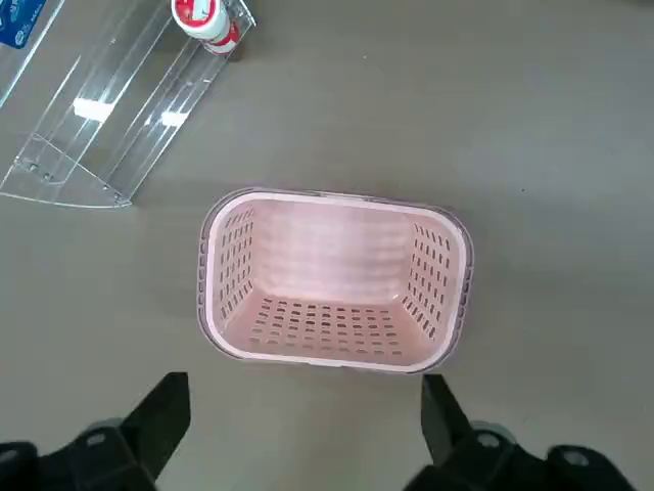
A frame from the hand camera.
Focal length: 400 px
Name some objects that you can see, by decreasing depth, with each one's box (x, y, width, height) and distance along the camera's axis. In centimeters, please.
- pink plastic basket: [198, 189, 275, 184], 61.2 cm
- white and red bottle: [171, 0, 68, 54], 42.7 cm

